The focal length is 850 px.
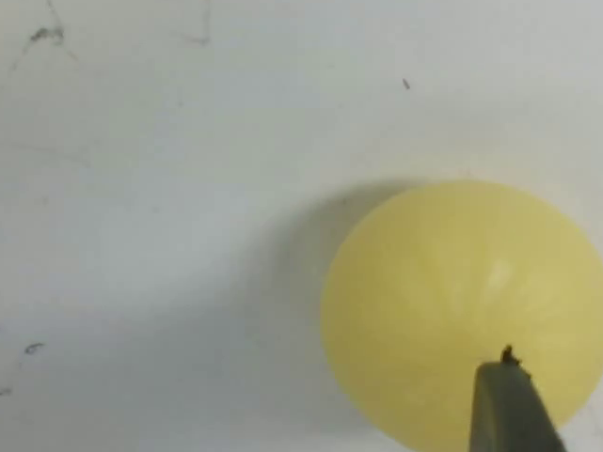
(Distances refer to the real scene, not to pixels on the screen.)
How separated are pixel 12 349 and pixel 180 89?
0.071m

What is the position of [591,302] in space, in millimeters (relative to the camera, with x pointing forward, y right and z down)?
(156, 52, 14)

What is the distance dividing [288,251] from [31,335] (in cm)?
6.2

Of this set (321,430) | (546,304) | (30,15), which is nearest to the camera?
(546,304)

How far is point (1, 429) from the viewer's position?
0.198 meters

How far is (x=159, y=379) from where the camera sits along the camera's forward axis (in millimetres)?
193

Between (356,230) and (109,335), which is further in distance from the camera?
(109,335)

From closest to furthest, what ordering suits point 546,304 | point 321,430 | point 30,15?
point 546,304
point 30,15
point 321,430

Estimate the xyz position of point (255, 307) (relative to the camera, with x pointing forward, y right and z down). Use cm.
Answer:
(18.8, -1.0, 1.8)

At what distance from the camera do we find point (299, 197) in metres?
0.181

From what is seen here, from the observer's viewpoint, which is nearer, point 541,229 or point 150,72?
point 541,229

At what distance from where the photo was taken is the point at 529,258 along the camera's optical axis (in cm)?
14.9

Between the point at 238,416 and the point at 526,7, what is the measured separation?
0.354 ft

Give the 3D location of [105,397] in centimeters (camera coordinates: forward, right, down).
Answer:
(19.5, -4.5, 4.0)

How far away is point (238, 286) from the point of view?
18.7 centimetres

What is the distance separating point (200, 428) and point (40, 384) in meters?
0.038

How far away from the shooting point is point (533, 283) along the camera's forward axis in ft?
0.486

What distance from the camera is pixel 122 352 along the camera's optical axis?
0.192 m

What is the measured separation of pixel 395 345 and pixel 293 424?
0.055 meters

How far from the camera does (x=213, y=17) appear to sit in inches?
6.76

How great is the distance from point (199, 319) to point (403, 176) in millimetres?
55

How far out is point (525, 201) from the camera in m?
0.158

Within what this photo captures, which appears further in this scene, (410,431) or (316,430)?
(316,430)
